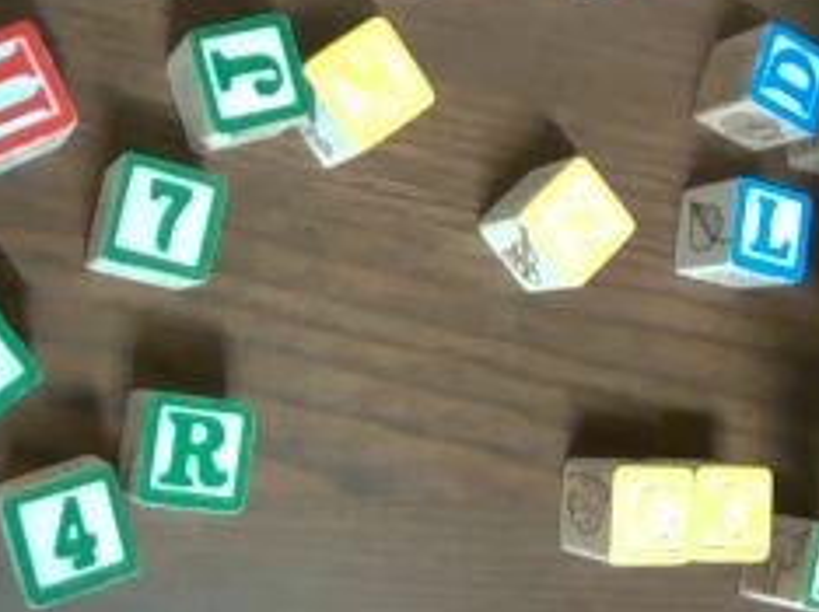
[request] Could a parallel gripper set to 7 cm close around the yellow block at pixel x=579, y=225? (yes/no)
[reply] yes
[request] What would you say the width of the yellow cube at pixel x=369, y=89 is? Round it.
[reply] ~4 cm
